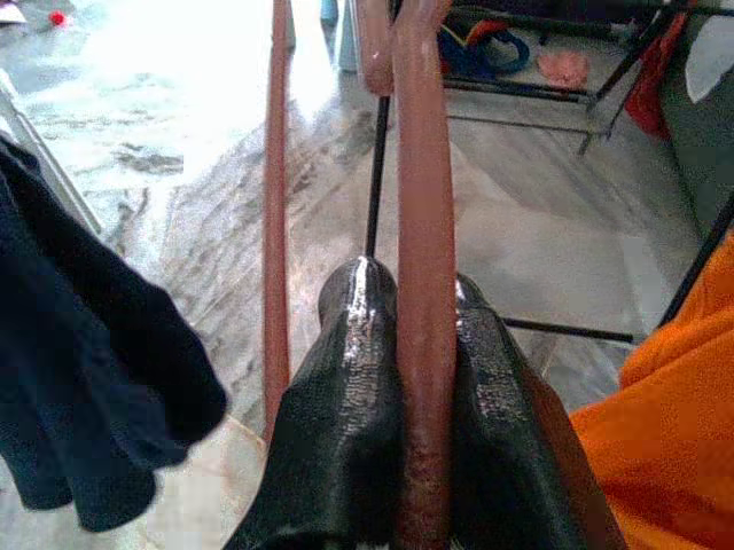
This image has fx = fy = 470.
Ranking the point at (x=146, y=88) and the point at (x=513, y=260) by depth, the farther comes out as the point at (x=146, y=88).
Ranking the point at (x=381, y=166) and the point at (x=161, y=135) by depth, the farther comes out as the point at (x=161, y=135).
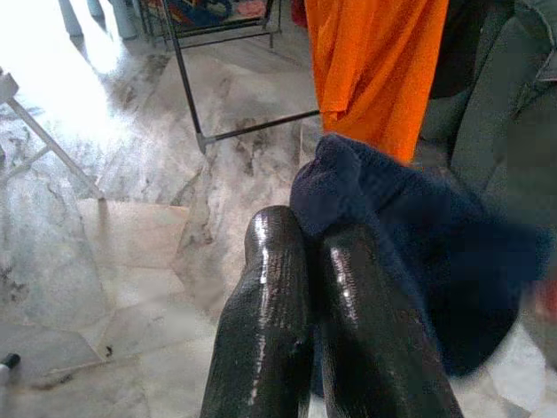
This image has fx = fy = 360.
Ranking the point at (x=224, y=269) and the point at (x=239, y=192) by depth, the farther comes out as the point at (x=239, y=192).
